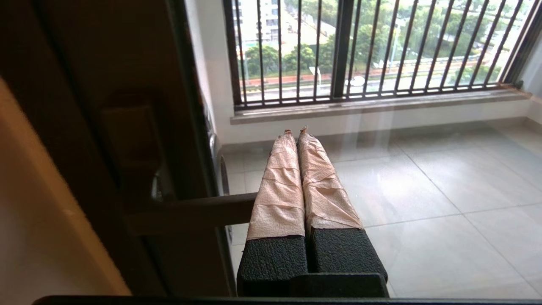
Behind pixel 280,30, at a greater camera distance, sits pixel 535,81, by 0.52 m.
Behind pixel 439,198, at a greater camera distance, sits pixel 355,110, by 0.36 m.
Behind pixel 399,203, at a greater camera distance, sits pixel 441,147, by 0.41 m.
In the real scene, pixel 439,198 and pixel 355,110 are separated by 0.81 m, point to point.
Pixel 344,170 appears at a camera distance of 1.88 m.
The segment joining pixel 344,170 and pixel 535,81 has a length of 1.86 m.
